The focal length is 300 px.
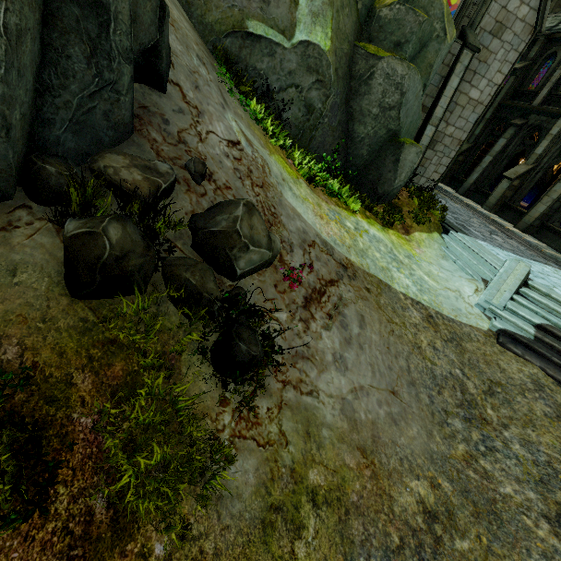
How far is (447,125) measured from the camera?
47.2ft

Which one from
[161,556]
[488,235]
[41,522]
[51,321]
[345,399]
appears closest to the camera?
[41,522]

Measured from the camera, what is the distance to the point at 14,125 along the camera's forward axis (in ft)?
8.04

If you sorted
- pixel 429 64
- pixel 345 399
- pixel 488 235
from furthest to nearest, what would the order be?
pixel 488 235, pixel 429 64, pixel 345 399

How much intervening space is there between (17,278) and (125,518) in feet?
7.26

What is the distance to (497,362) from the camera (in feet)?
21.9

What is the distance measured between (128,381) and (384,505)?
3.27 metres

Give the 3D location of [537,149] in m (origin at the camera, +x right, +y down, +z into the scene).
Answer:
(13.78, -6.99, 15.78)

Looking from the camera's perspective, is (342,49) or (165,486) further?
(342,49)

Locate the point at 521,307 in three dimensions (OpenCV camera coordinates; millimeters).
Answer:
(6661, 753, 8101)

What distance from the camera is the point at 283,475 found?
3137 mm

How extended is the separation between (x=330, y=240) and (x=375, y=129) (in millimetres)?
5652

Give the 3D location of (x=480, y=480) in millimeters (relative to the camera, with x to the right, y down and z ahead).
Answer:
(2966, 2966, 4344)

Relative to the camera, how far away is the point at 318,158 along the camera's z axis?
355 inches

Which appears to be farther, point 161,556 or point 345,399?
point 345,399

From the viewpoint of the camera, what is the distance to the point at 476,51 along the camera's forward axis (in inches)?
470

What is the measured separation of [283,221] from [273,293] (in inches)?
65.8

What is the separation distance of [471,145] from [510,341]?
58.8 feet

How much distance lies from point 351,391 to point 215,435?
2.18 metres

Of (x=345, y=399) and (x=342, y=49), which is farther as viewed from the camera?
(x=342, y=49)

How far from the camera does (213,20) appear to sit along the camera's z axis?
22.9ft

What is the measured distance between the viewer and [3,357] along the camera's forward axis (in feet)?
7.67

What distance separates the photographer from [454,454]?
4.62 m
